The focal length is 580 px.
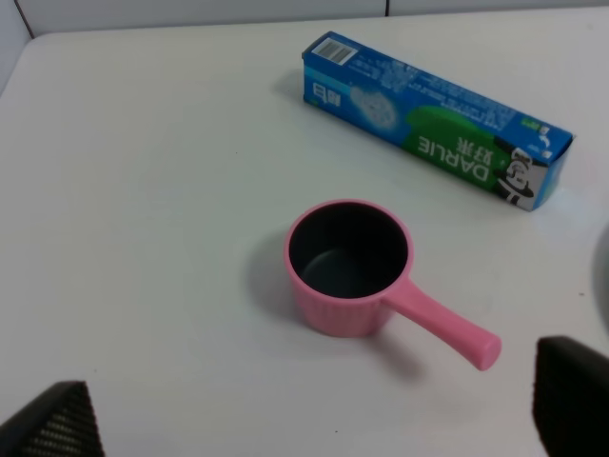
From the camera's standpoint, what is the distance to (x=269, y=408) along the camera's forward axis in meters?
0.384

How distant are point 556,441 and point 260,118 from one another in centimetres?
49.8

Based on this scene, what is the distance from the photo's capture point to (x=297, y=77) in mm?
616

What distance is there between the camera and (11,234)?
484mm

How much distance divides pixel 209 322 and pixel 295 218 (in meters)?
0.118

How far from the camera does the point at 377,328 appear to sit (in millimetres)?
412

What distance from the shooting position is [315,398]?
38.8 centimetres

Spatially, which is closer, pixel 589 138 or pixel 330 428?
pixel 330 428

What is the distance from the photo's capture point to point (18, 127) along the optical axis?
1.877 ft

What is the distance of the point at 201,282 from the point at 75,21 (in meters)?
0.404

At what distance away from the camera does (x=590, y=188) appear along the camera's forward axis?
50.7cm

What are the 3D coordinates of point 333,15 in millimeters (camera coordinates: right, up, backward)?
(28, 252, -678)

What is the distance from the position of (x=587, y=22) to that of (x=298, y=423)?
56.9cm

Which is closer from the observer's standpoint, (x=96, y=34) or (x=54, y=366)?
(x=54, y=366)

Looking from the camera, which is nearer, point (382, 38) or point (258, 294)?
point (258, 294)

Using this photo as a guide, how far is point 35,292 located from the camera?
0.446 meters

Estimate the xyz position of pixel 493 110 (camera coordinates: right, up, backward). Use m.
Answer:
(0.153, 0.101, -0.484)

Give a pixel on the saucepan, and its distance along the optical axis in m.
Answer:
[351, 269], 0.450 m
